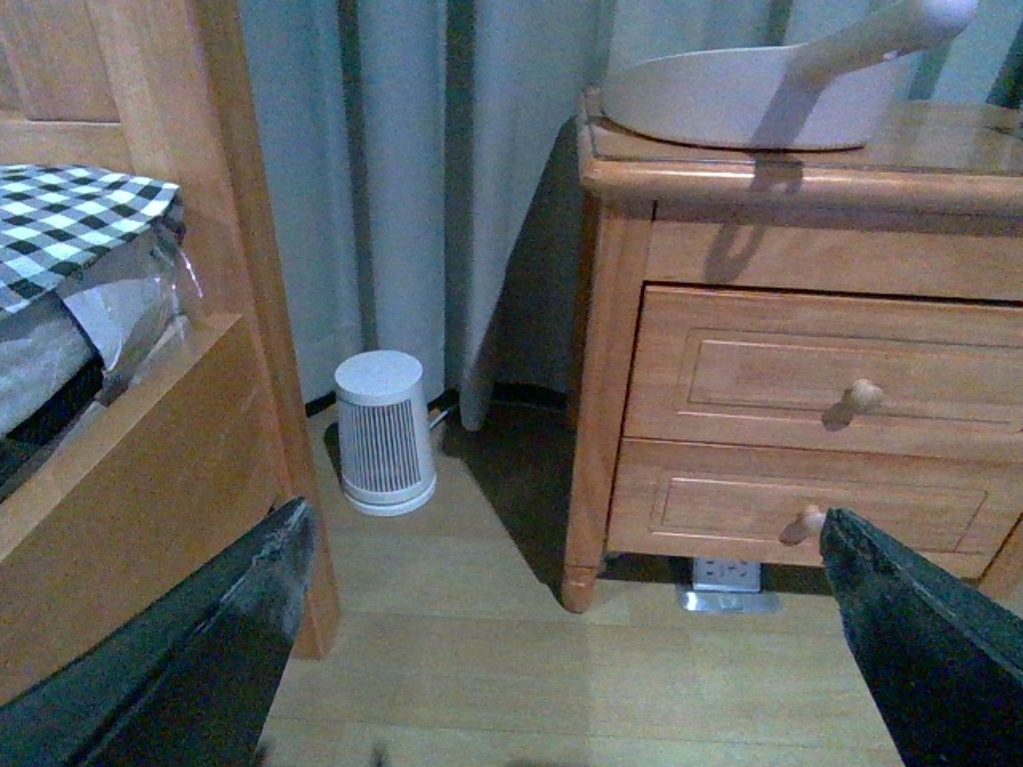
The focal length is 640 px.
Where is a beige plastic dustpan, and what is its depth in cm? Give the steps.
Position in the image: (819, 95)
Endpoints: (787, 46), (812, 148)
Span in pixels = √((812 - 787)² + (148 - 46)²) = 105 px
Physical span ≈ 7.2 cm
Depth = focal length × physical span / span in pixels = 640 × 7.2 / 105 = 43.9 cm
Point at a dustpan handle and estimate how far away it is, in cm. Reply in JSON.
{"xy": [833, 59], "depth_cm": 38.5}
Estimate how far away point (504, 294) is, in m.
0.887
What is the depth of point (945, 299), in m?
0.481
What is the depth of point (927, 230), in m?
0.447
